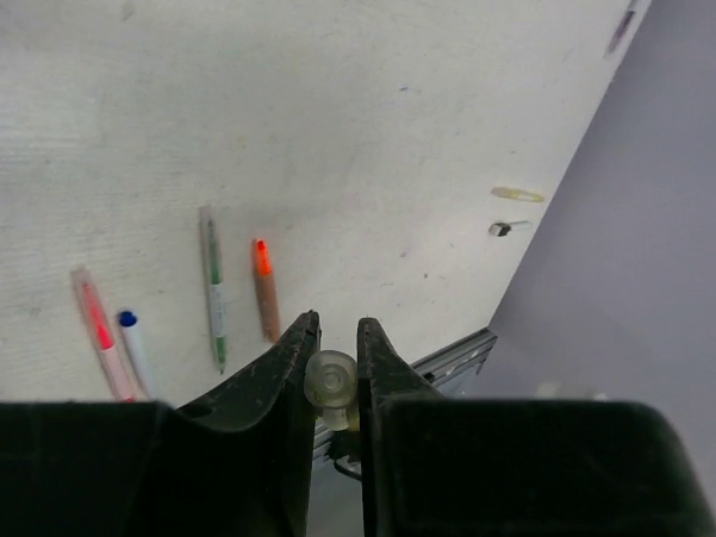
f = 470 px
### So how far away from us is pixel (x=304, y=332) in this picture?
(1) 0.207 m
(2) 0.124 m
(2) 0.124 m

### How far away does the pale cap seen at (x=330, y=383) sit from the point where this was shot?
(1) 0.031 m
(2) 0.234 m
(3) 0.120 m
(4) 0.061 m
(3) 0.120 m

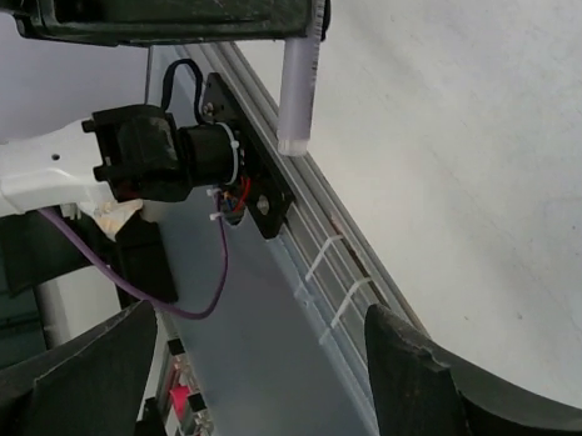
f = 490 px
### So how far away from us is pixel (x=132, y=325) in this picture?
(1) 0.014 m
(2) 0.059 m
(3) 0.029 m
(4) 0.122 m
(4) 0.122 m

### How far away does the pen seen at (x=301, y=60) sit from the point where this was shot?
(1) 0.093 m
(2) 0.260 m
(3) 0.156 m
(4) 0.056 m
(3) 0.156 m

